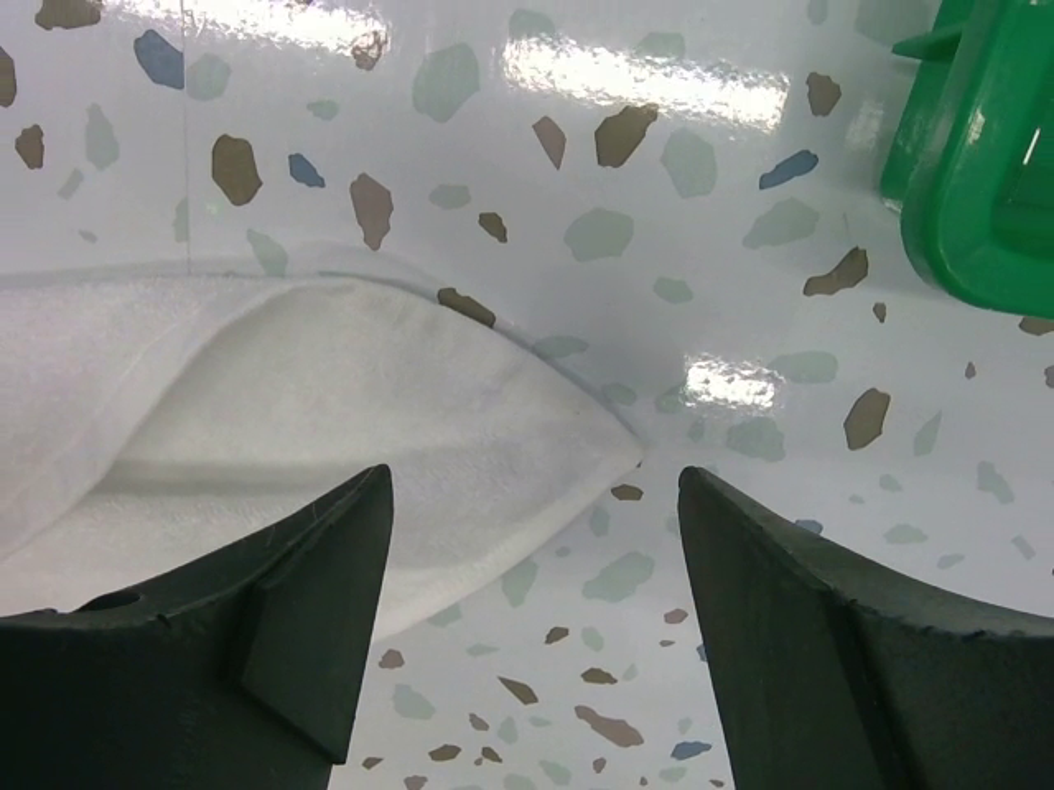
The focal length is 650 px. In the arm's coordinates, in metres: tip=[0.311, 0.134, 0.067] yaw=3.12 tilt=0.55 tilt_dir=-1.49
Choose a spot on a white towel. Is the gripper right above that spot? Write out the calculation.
White towel: at (181, 410)
Spot straight below the gripper: (548, 402)
Offset right in the picture ≈ -0.122 m
Offset up in the picture ≈ -0.006 m
Picture right, in the arm's axes = (cos(yaw), sin(yaw)) = (cos(3.12), sin(3.12)) = (-1.000, 0.022)
Picture up, in the arm's axes = (-sin(yaw), cos(yaw)) = (-0.022, -1.000)
Move = offset right × picture right + offset up × picture up = -0.122 × (-1.000, 0.022) + (-0.006) × (-0.022, -1.000) = (0.122, 0.003) m
New position = tip + move = (0.311, 0.134) + (0.122, 0.003) = (0.433, 0.137) m
Distance to move = √(0.122² + 0.003²) = 0.122 m
Lined up (within 0.02 m)? 0.122 ≥ 0.02, so no
